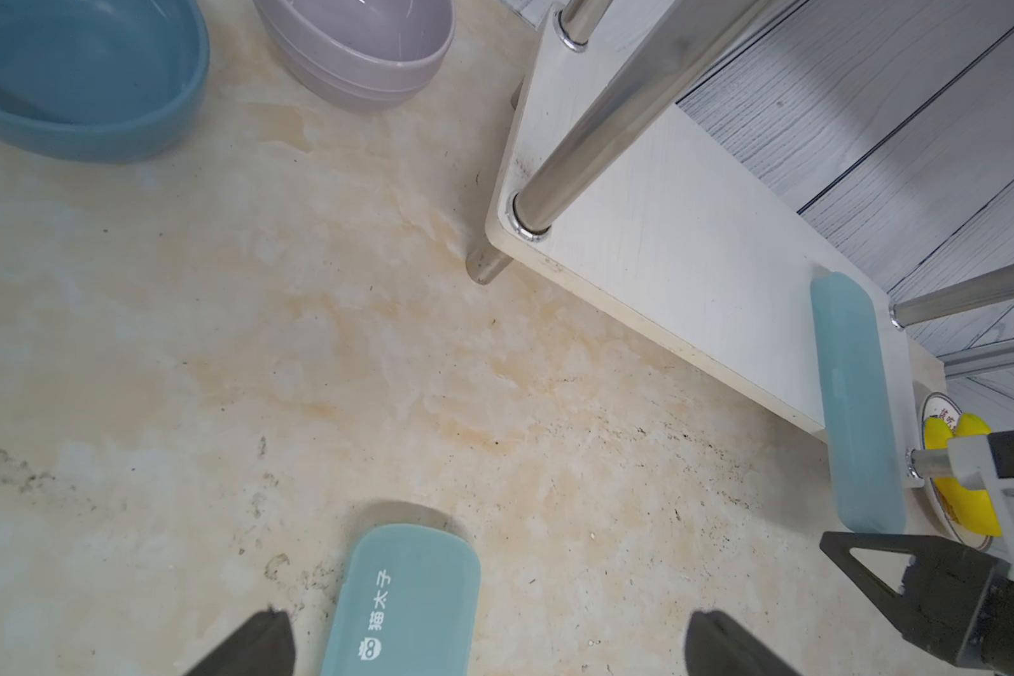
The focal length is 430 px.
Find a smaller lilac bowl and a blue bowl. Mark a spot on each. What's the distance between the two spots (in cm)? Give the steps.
Smaller lilac bowl: pixel (362, 34), depth ~ 27.9 cm
Blue bowl: pixel (69, 63), depth ~ 20.9 cm
Offset across the image ~ 14.1 cm
Depth offset = 27.9 - 20.9 = 7.0 cm
Distance = sqrt(offset across the image**2 + depth offset**2) = sqrt(14.1**2 + 7.0**2) = 15.7 cm
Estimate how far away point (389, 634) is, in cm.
20.9
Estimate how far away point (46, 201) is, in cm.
19.8
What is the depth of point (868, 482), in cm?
33.4
